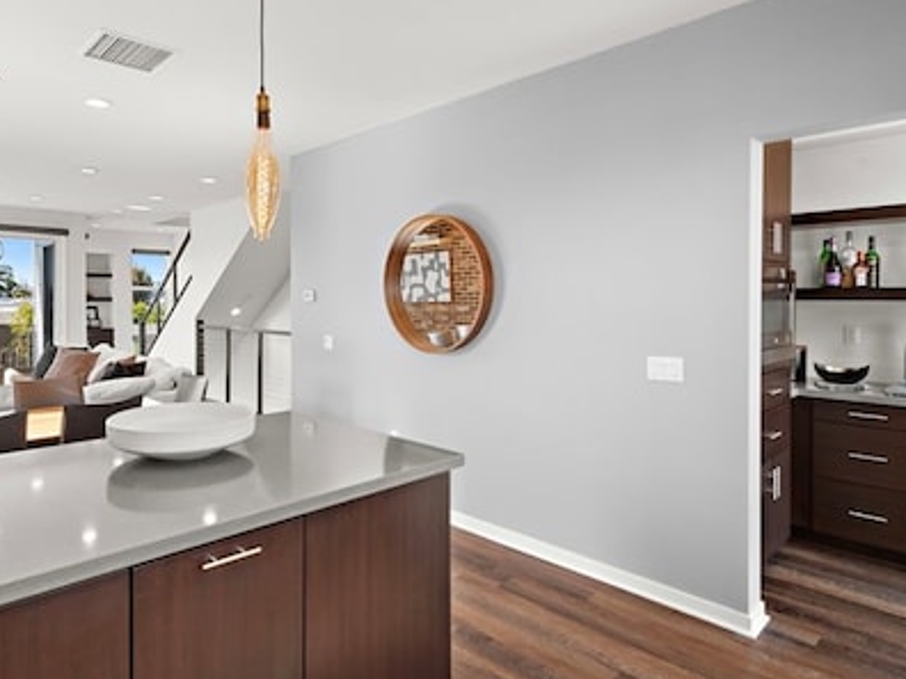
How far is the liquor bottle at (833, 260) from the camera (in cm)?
370.5
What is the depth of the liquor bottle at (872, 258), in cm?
362.1
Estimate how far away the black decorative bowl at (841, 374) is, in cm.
355.5
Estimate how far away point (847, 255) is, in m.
3.719
